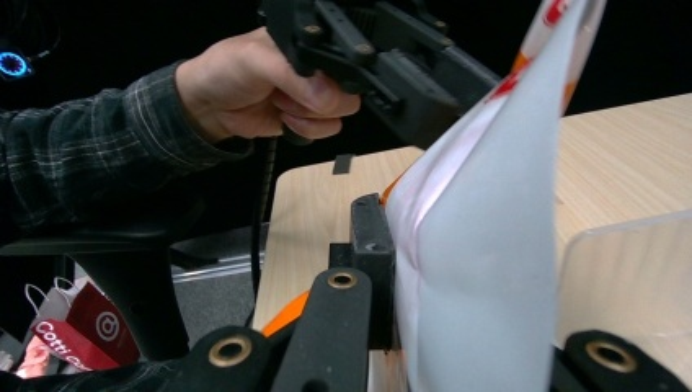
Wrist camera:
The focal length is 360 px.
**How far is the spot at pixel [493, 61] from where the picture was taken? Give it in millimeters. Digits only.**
807

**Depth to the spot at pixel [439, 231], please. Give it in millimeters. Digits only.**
68

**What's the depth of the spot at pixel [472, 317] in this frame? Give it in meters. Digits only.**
0.061

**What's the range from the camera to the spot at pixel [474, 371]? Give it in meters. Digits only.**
0.060

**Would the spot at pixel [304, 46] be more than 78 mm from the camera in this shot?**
Yes

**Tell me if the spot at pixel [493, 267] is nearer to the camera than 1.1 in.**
No

